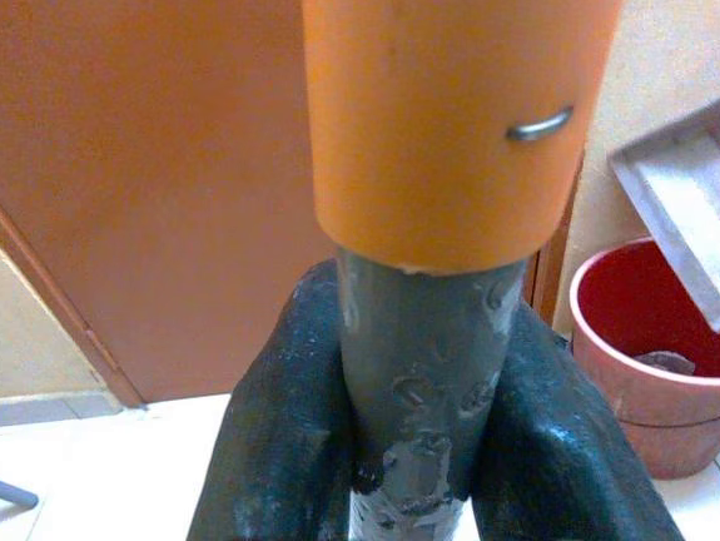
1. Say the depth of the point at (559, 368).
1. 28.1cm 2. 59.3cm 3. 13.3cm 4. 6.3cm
4
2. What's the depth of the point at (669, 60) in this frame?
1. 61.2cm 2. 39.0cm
1
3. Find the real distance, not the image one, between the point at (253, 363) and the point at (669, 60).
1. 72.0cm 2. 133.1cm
1
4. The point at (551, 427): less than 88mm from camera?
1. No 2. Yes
2
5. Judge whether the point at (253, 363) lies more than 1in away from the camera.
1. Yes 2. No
1
